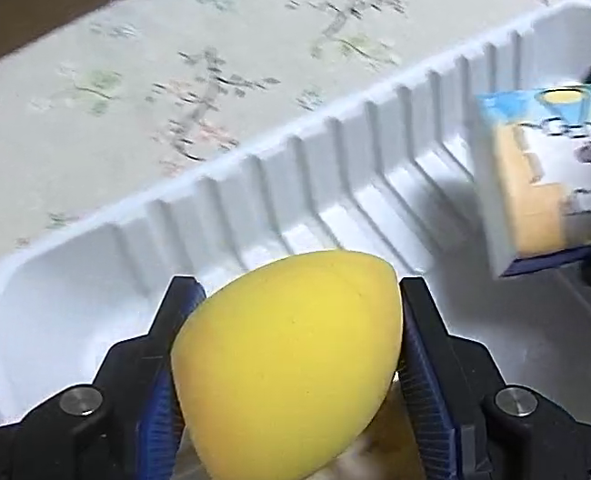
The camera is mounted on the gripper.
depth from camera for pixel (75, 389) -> 8.0 centimetres
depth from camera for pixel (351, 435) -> 8.5 centimetres
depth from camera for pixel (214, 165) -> 16.1 centimetres
